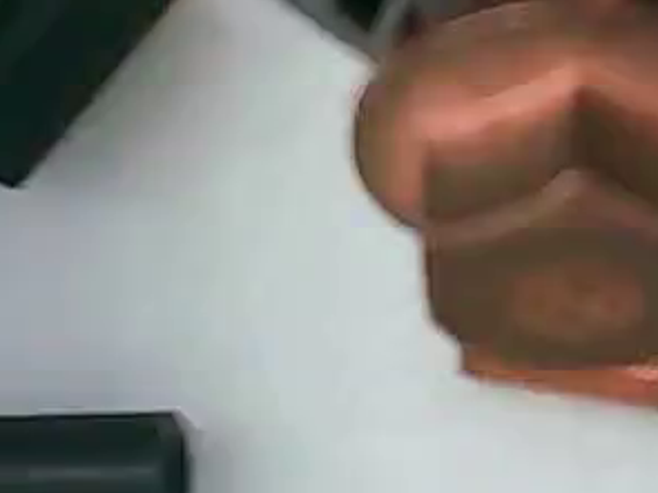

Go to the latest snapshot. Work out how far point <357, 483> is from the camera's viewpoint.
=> Roughly 277 mm.
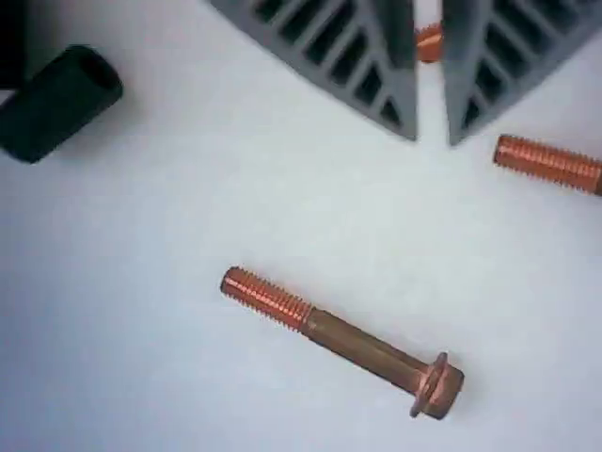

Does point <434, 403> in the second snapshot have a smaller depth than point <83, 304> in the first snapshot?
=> Yes.
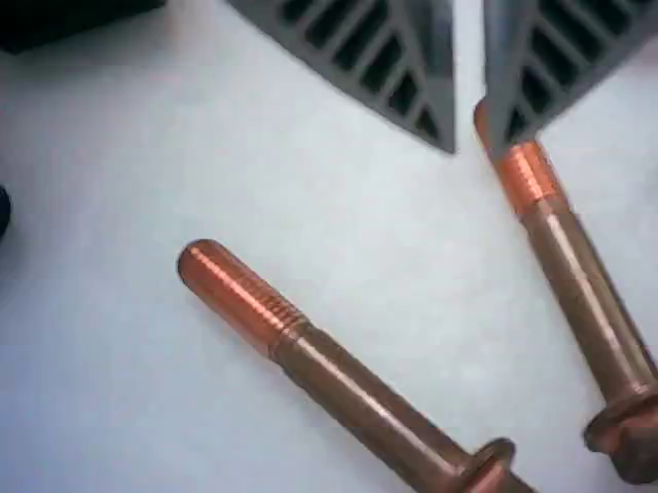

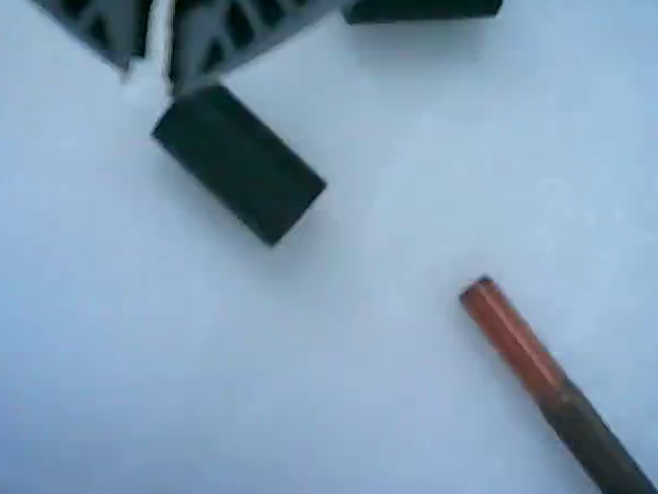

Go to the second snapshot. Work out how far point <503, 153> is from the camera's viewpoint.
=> Roughly 273 mm.
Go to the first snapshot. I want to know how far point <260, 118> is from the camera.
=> Roughly 279 mm.
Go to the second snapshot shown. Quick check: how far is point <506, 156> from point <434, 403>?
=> Roughly 157 mm.
